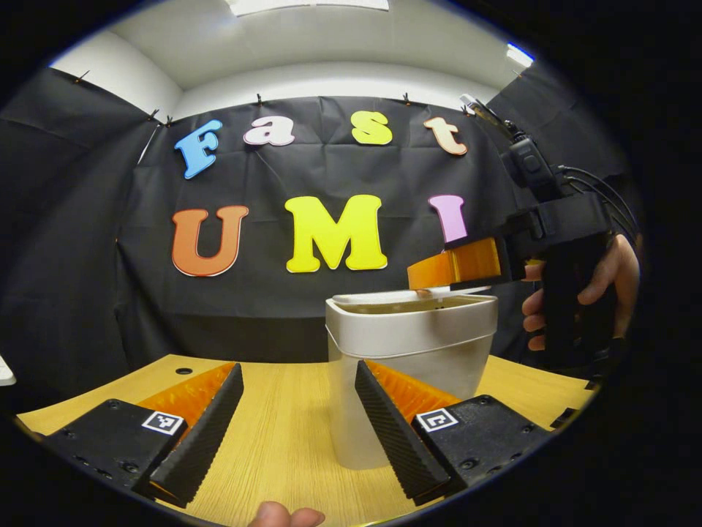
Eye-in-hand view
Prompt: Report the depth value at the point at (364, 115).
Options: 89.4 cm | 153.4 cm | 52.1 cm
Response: 89.4 cm

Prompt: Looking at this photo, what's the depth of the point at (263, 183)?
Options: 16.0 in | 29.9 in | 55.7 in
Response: 29.9 in

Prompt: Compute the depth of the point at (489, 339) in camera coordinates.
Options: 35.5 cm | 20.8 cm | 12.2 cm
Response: 20.8 cm

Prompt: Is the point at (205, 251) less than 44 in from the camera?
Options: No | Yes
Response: Yes

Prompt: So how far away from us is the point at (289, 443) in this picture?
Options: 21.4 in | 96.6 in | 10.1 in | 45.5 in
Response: 10.1 in

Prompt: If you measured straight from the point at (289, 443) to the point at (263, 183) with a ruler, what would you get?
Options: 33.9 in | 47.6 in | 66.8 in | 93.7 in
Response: 33.9 in

